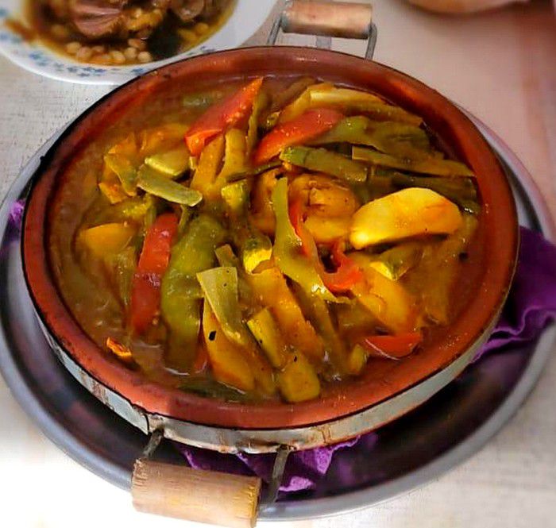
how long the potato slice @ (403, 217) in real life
6.1 centimetres
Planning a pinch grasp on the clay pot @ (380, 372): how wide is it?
27.8 centimetres
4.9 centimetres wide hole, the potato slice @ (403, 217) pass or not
yes
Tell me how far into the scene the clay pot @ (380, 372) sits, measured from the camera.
63.6 centimetres
